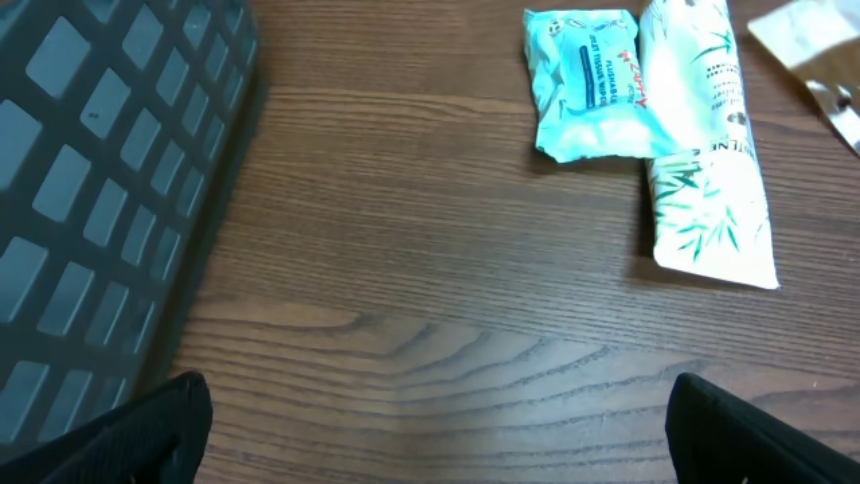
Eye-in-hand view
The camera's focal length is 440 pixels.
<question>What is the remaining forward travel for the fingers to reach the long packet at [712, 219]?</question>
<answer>The long packet at [712, 219] is 13.6 centimeters ahead.</answer>
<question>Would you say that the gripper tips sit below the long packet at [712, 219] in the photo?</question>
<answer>Yes.</answer>
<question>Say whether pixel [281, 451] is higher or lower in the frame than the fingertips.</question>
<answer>Pixel [281, 451] is lower in the frame.</answer>
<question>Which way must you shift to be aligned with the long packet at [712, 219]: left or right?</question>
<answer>Right, I think.</answer>
